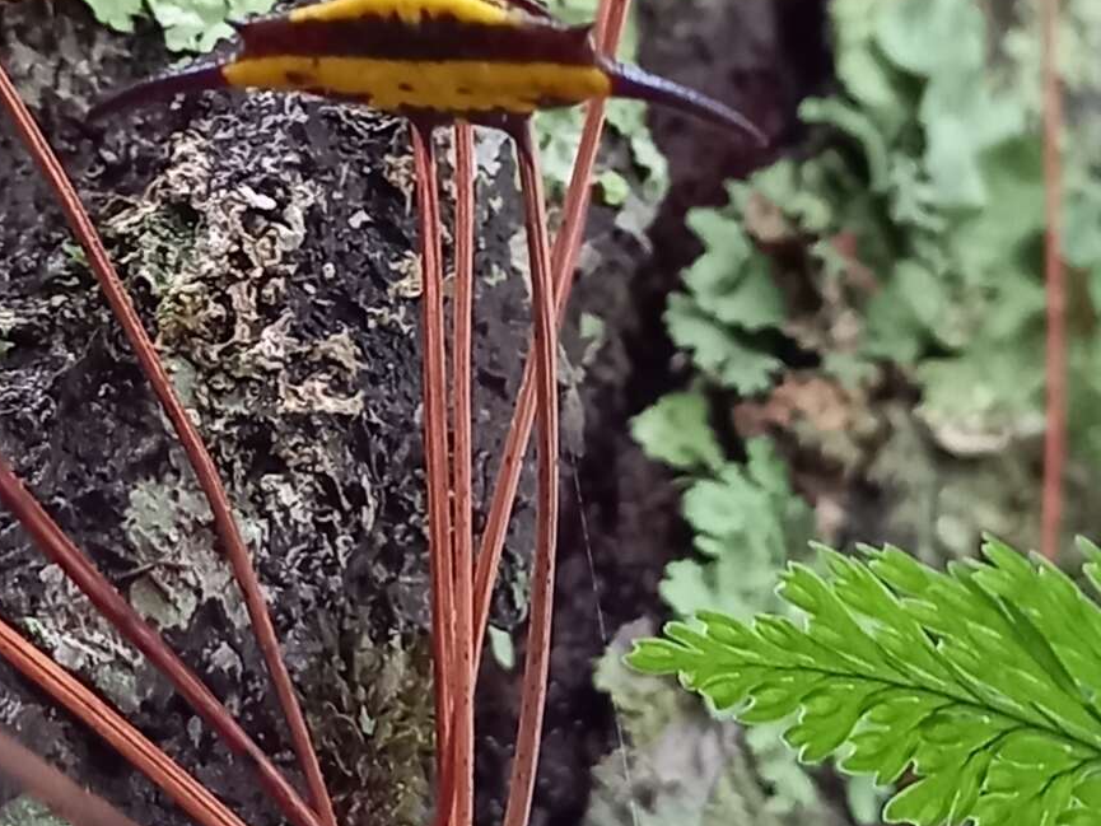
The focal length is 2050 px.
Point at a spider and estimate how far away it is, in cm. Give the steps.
Location: (429, 10)
Opposite edges: (111, 94), (757, 130)
Apparent size = √((757 - 111)² + (130 - 94)²) = 647 px
True size ≈ 2.2 cm
Depth = focal length · true size / apparent size = 2050 · 2.2 / 647 = 7.0 cm
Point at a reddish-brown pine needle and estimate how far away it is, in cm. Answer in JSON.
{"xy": [462, 477], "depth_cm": 9.0}
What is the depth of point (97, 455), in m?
0.092
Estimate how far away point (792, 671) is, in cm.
7.5
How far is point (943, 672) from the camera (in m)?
0.074
